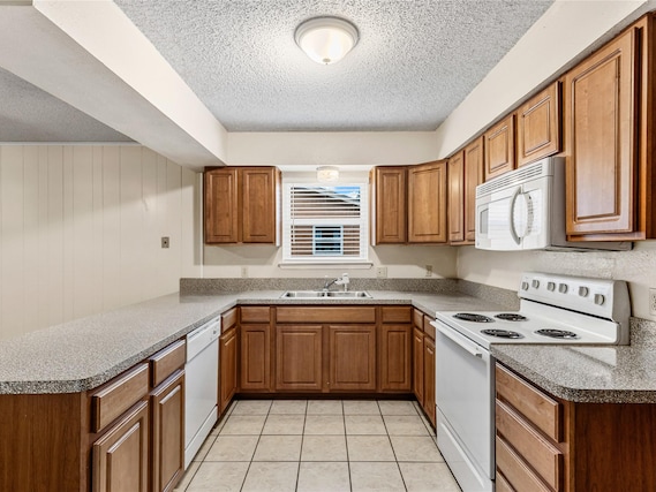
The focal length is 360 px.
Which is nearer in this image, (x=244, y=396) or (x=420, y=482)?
(x=420, y=482)

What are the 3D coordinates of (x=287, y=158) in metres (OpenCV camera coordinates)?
(-0.38, -0.83, 3.39)

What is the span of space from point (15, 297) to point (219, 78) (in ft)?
10.1

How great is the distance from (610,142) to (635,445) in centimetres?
101

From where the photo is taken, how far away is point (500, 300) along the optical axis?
8.91ft

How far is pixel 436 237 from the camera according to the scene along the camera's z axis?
318 centimetres

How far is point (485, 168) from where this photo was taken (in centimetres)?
240

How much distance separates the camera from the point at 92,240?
11.6ft

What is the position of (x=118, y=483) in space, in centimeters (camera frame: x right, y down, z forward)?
(-78, 89, 133)

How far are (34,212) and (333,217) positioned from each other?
9.68 feet

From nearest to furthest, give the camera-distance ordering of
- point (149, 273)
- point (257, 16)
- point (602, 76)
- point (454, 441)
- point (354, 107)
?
point (602, 76), point (257, 16), point (454, 441), point (354, 107), point (149, 273)

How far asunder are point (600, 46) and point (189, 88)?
2.25 metres

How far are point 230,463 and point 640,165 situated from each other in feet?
8.10

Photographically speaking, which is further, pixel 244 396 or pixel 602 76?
pixel 244 396

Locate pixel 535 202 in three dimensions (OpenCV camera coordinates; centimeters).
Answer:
(95, -20, 166)

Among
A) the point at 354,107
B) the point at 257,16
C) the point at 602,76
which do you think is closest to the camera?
the point at 602,76

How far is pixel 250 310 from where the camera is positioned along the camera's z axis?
302cm

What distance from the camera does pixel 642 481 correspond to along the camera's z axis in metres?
1.10

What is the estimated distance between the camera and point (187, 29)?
176cm

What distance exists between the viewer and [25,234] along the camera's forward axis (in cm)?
349

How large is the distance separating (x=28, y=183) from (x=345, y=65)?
3.37 metres

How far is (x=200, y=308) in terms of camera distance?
2.59 metres

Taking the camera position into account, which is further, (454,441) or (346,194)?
(346,194)
